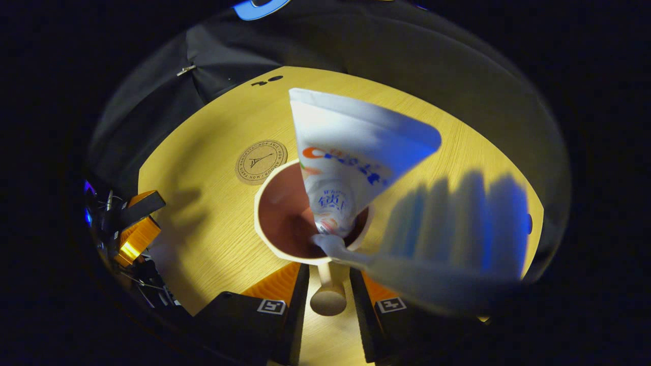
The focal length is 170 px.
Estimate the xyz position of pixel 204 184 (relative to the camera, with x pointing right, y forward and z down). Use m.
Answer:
(-0.219, 0.235, -0.007)

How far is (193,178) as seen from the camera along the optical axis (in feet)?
0.808

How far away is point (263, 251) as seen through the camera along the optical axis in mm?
173

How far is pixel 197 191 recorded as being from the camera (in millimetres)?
229

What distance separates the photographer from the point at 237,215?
0.200 metres

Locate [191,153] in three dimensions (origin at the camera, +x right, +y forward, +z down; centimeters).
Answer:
(-32.2, 28.5, -9.2)

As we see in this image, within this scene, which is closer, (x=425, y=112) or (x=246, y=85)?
(x=425, y=112)

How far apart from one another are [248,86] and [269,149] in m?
0.438

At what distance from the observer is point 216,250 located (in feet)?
0.577

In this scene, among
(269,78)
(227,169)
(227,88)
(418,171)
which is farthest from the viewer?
(227,88)

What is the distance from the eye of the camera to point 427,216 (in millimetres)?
171

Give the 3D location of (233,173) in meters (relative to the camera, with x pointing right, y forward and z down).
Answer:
(-0.153, 0.238, -0.026)

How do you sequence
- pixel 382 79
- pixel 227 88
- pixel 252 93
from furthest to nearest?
pixel 227 88 → pixel 252 93 → pixel 382 79

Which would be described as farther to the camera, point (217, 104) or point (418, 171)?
point (217, 104)

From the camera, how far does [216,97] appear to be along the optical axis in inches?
25.61

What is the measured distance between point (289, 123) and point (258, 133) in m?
0.064

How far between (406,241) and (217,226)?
0.249 metres

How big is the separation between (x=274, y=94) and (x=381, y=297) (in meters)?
0.490

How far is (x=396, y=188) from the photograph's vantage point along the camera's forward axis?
0.195 metres

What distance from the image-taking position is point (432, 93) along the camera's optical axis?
24.6cm

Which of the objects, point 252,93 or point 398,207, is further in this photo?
point 252,93

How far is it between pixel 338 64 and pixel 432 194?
1.520ft

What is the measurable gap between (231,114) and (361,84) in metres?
0.354
